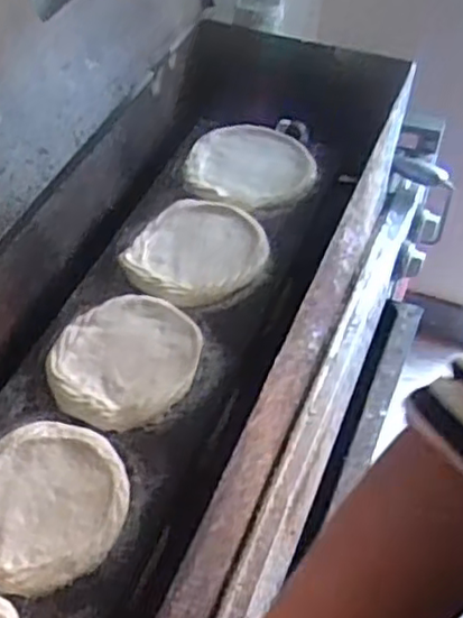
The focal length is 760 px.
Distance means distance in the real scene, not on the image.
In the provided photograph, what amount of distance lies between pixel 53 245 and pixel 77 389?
0.172 m

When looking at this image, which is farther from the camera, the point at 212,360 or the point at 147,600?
the point at 212,360

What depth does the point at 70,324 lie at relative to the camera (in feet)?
2.354

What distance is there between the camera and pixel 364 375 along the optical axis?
101.8 cm

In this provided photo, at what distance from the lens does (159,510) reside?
592 millimetres

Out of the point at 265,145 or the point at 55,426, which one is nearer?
the point at 55,426

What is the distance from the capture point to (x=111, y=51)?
32.12 inches

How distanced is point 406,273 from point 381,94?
26.3 cm

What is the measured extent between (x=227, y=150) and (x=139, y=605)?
553mm

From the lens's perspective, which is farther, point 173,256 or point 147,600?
point 173,256

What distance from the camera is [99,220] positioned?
81.4 cm

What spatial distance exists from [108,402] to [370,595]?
366 millimetres

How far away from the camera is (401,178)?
109.4 centimetres

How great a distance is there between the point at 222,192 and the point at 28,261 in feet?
0.790

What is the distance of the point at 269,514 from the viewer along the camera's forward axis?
736mm

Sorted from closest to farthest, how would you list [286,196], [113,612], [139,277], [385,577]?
[385,577] → [113,612] → [139,277] → [286,196]

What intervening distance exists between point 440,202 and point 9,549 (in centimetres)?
79.4

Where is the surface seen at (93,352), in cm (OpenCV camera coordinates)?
(-12.7, 4.0, 69.5)

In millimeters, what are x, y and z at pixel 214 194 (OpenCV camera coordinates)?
(-19, -126, 853)

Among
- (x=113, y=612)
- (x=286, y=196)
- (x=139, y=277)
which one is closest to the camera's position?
(x=113, y=612)

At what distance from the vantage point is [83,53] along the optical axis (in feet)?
2.565

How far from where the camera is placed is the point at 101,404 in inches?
25.55

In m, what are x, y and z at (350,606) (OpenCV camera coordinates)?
(0.051, 0.127, 0.327)
